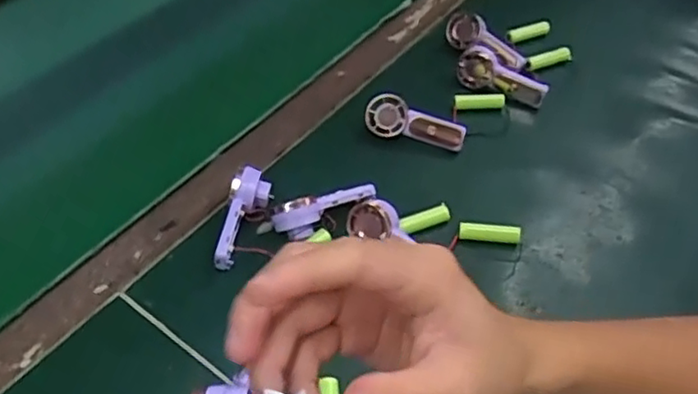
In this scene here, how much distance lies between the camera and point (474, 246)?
552mm

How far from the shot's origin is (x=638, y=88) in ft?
2.272

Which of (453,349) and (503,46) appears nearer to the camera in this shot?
(453,349)

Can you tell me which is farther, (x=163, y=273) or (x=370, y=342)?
(x=163, y=273)

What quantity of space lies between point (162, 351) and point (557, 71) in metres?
0.492

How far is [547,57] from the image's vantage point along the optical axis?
702mm

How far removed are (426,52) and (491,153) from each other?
0.144 meters

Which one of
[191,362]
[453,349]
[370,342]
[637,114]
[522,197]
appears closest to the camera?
[453,349]

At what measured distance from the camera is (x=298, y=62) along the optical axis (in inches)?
41.71

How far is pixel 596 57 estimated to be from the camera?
0.712 meters

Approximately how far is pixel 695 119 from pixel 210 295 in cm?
49.7

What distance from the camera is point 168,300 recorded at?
511 mm

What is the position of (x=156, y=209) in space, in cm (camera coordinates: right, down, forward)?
(-17.4, 1.1, 58.7)

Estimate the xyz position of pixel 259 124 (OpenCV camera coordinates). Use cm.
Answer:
(-8.7, -7.1, 63.9)

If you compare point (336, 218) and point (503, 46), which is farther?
point (503, 46)

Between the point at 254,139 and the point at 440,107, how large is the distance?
193 mm

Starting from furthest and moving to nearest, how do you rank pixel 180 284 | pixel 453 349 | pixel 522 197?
pixel 522 197, pixel 180 284, pixel 453 349

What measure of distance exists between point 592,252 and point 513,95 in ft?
0.605

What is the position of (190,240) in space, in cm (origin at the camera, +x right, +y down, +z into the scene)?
(-13.3, 3.7, 54.6)

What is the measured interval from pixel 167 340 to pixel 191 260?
0.245 ft

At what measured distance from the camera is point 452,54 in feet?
2.346

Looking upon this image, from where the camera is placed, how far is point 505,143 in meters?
0.636

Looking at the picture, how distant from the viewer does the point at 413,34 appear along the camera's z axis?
74.8 cm
